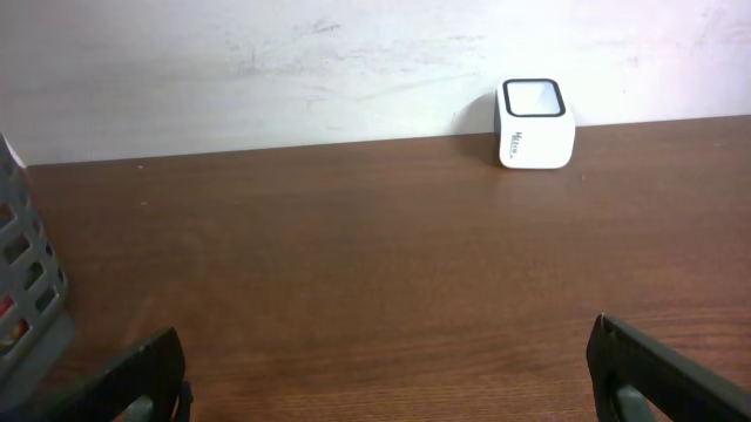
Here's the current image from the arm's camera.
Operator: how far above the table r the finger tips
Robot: around 16.2 centimeters
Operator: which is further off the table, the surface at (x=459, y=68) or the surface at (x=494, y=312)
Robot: the surface at (x=459, y=68)
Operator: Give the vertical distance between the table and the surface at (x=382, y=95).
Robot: around 7.0 centimeters
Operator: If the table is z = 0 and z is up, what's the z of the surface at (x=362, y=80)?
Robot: around 9.4 centimeters
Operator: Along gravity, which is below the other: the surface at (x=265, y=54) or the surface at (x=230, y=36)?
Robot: the surface at (x=265, y=54)
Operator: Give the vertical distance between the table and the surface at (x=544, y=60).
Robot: around 10.8 centimeters
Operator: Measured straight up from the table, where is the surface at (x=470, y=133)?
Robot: around 0.0 centimeters
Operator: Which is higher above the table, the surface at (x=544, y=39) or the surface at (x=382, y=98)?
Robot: the surface at (x=544, y=39)
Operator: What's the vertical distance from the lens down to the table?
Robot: around 24.2 centimeters
